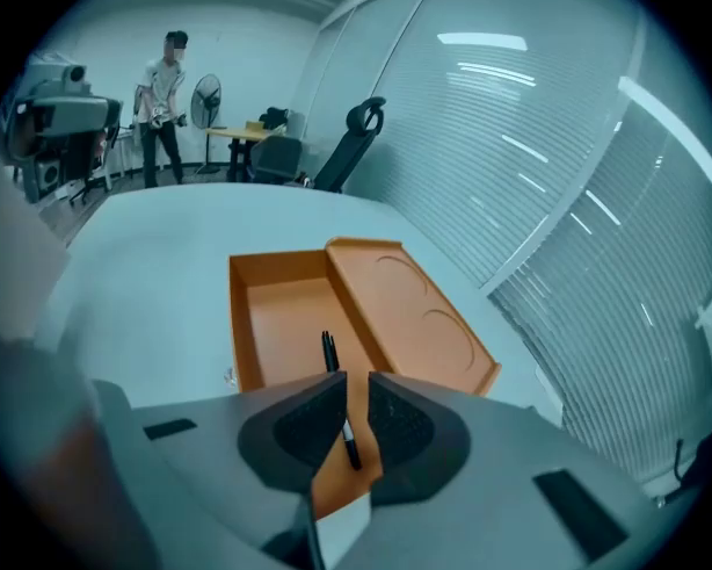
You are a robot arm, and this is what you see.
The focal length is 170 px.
**Which sits further from the lens, the surface at (x=434, y=253) or the surface at (x=391, y=312)?**
the surface at (x=434, y=253)

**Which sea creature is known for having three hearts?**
The octopus has three hearts.

**Ranking the pen at pixel (x=331, y=351) and the surface at (x=210, y=170) by distance from the camera, which comes out farther?**
the surface at (x=210, y=170)

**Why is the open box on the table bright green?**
It's actually orange-brown, not green.

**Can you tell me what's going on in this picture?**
A gripper is held over an open box with a dark pen in it on a pale table, while someone stands near a fan in the background of an office-like room.

**Checking: how far is the surface at (x=517, y=254) from my camera right now?**
approx. 41.0 centimetres

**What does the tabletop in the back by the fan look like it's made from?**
Probably wood.

